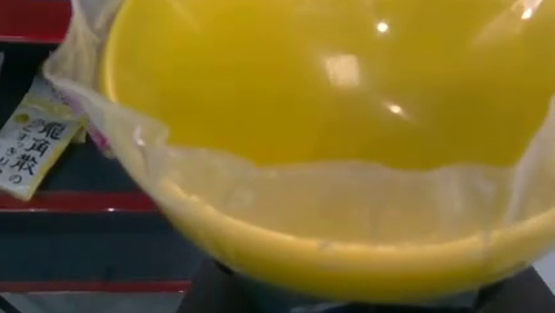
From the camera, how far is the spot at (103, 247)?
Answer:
Around 111.8 centimetres.
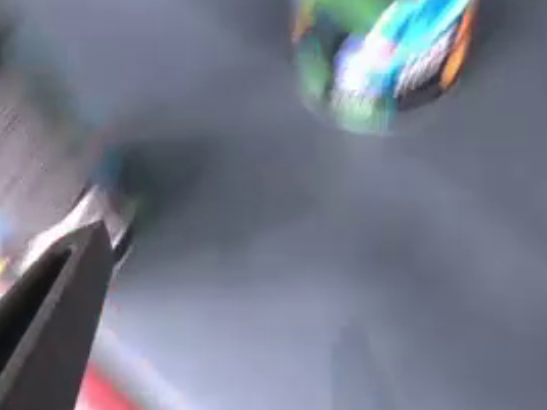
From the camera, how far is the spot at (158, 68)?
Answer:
Around 28.8 centimetres.
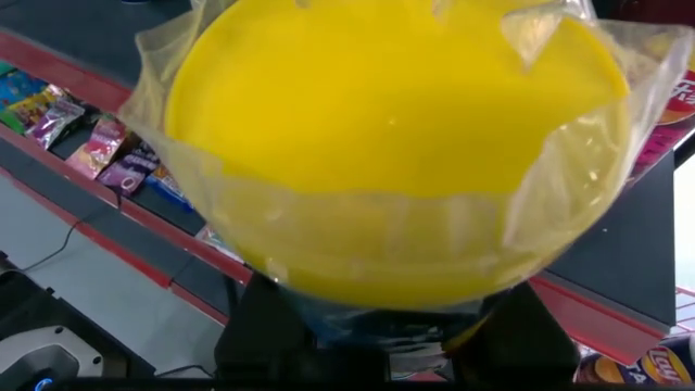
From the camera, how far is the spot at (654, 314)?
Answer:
Around 25.6 centimetres.
